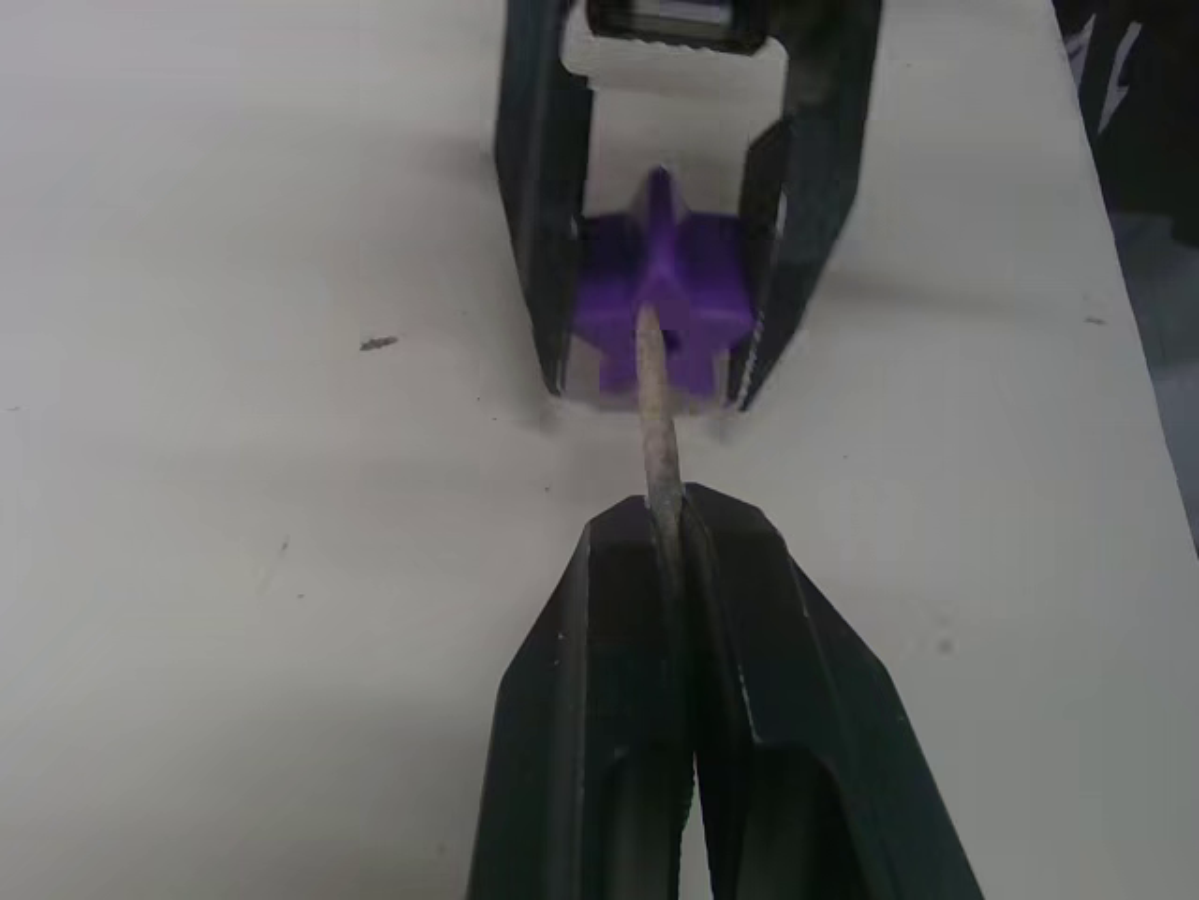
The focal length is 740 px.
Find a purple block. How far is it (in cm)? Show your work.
Position in the image: (664, 254)
Opposite edges: (581, 278), (743, 284)
Apparent size = √((743 - 581)² + (284 - 278)²) = 162 px
Actual size ≈ 2.7 cm
Distance from the camera = focal length × actual size / apparent size = 740 × 2.7 / 162 = 12.3 cm
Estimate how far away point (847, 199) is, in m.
0.11
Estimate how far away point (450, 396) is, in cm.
14.2
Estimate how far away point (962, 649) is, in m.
0.12
